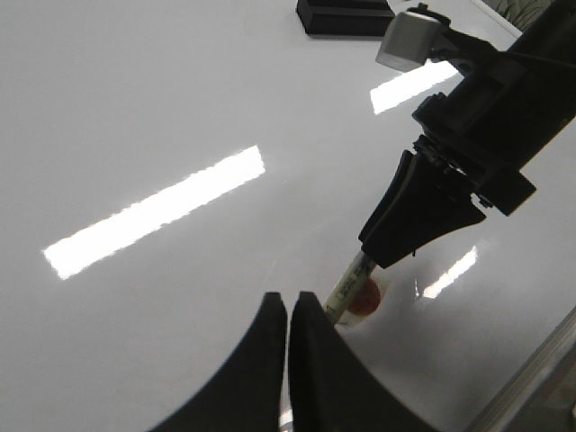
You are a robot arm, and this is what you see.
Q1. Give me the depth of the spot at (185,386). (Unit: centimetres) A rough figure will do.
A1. 30 centimetres

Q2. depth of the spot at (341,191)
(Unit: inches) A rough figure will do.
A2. 17 inches

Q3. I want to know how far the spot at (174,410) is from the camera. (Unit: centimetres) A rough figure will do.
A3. 29 centimetres

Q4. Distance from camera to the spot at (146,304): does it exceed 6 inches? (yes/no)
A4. yes

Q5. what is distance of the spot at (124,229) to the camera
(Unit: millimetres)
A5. 352 millimetres

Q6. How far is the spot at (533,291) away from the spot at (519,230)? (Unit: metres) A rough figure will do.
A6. 0.06 metres

